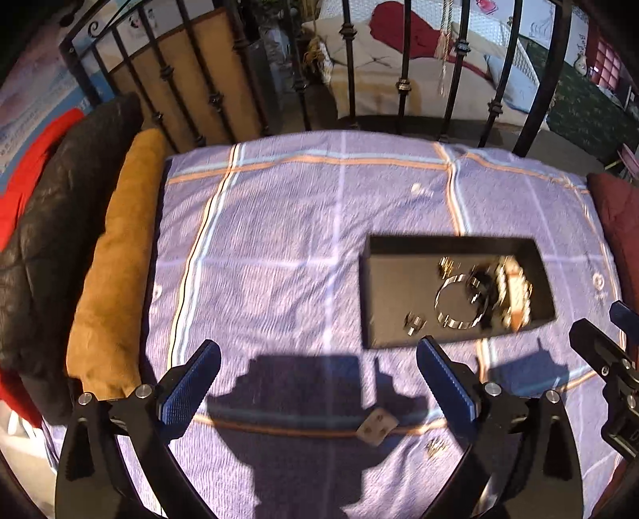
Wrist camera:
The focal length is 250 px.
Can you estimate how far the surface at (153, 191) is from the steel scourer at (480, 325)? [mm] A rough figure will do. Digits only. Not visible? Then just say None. None
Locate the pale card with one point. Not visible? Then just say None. (378, 429)
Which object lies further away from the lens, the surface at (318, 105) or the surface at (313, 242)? surface at (318, 105)
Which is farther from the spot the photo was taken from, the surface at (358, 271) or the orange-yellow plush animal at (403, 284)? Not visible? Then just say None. None
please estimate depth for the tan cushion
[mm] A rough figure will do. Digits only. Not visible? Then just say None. 194
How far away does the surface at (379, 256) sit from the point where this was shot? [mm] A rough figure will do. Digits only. 239
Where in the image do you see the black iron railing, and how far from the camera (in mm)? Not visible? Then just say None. (352, 80), 404 millimetres
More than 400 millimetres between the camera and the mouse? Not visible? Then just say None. None
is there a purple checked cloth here yes
